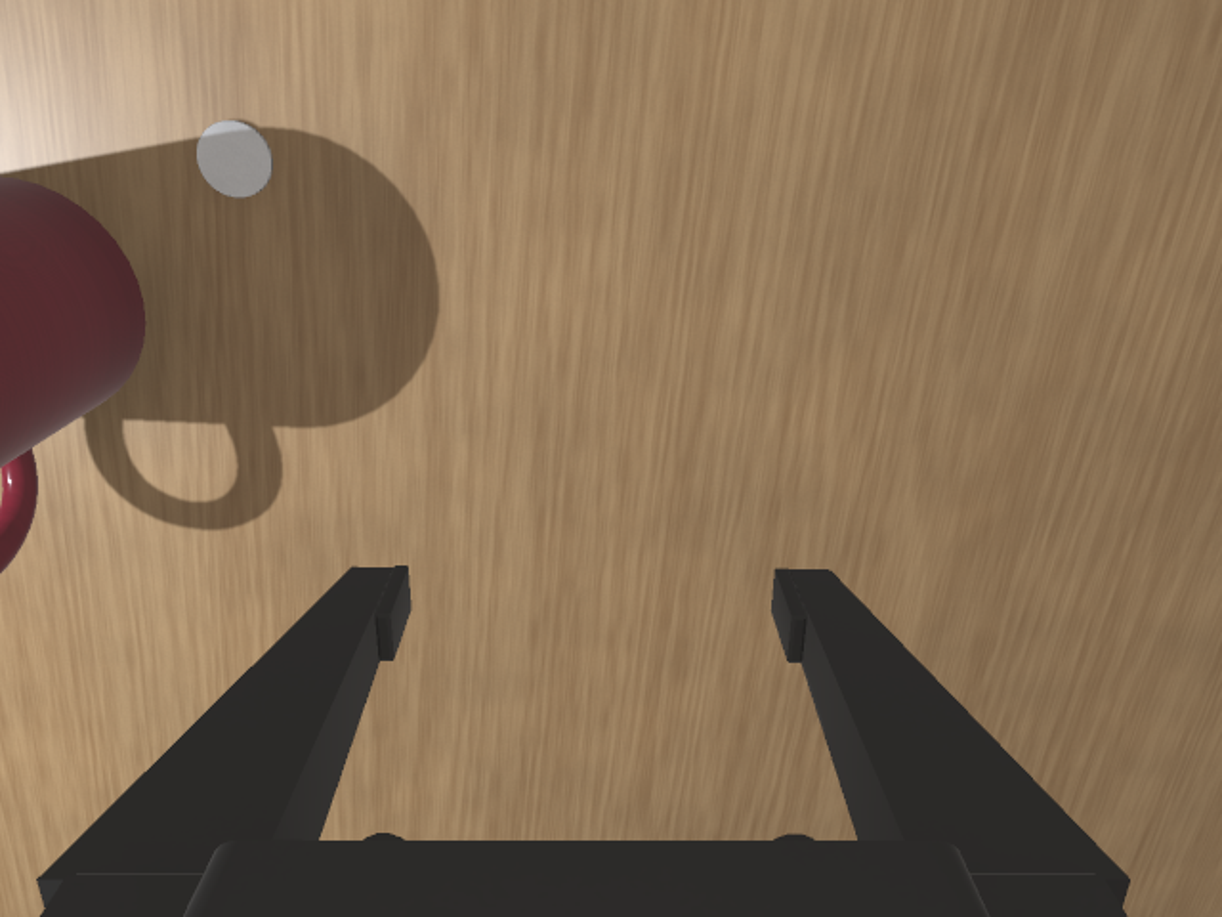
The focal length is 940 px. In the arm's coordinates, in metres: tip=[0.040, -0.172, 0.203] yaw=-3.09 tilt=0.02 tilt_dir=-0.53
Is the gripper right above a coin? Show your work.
Coin: at (233, 159)
Where the gripper would land: (601, 319)
Error right in the picture ≈ -0.115 m
Error up in the picture ≈ 0.049 m
Picture right, in the arm's axes = (cos(yaw), sin(yaw)) = (cos(-3.09), sin(-3.09)) = (-0.999, -0.052)
Picture up, in the arm's axes = (-sin(yaw), cos(yaw)) = (0.052, -0.999)
Move = error right · picture right + error up · picture up = -0.115 · (-0.999, -0.052) + 0.049 · (0.052, -0.999) = (0.117, -0.043) m
New position = tip + move = (0.040, -0.172) + (0.117, -0.043) = (0.157, -0.215) m
Length of the move = √(0.117² + (-0.043)²) = 0.125 m
Lined up (within 0.02 m)? 0.125 ≥ 0.02, so no
